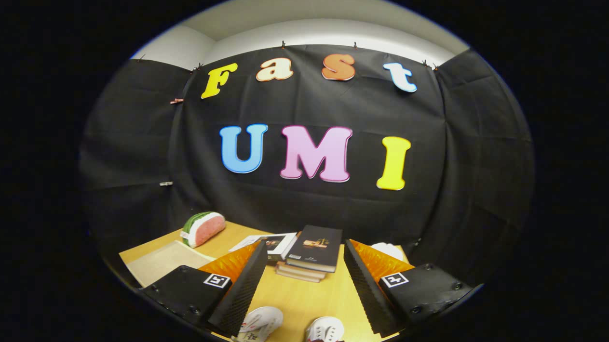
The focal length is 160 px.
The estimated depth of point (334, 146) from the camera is thirty inches.
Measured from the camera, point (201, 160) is thirty-four inches away.
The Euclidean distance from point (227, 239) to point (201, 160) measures twenty-three inches.
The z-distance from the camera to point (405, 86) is twenty-five inches.
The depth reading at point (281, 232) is thirty-three inches.
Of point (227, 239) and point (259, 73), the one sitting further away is point (259, 73).
